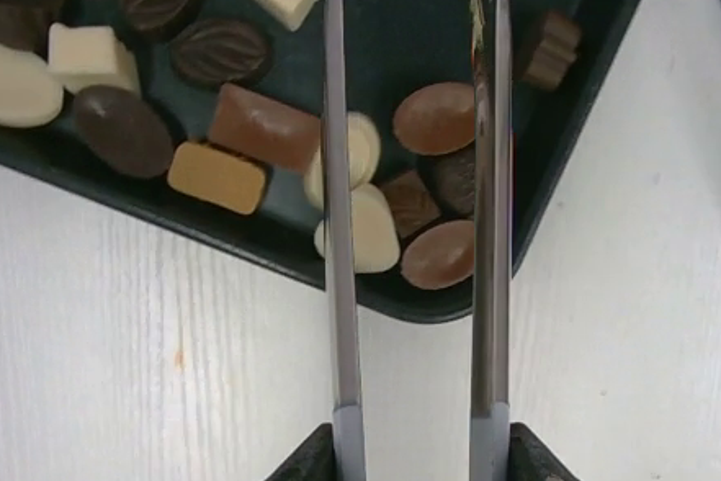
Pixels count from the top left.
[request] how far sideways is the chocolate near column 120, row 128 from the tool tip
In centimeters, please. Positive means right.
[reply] -10.4
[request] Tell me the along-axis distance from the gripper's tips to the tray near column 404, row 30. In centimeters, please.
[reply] 17.8
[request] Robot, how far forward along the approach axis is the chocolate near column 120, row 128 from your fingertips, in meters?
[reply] 0.130
